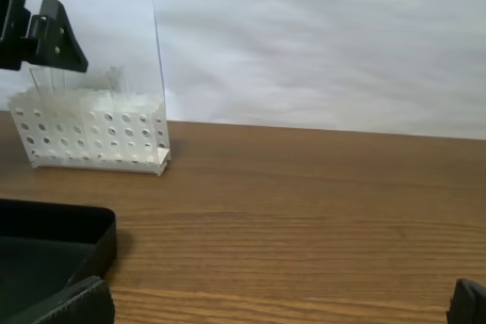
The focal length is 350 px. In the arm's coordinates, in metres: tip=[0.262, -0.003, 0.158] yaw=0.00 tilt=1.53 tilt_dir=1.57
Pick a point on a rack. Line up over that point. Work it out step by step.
Rack: pixel (93, 130)
Where the gripper would land: below the picture
Gap right in the picture ≈ -0.237 m
Gap up in the picture ≈ 0.342 m
Picture right, in the arm's axes = (cos(yaw), sin(yaw)) = (cos(0.00), sin(0.00)) = (1.000, 0.000)
Picture up, in the arm's axes = (-sin(yaw), cos(yaw)) = (0.000, 1.000)
Move = gap right · picture right + gap up · picture up = -0.237 · (1.000, 0.000) + 0.342 · (0.000, 1.000) = (-0.237, 0.342) m
Target = tip + move = (0.262, -0.003) + (-0.237, 0.342) = (0.025, 0.339) m
Distance to move = √((-0.237)² + 0.342²) = 0.416 m
Lined up before moving (within 0.02 m)? 0.416 ≥ 0.02, so no
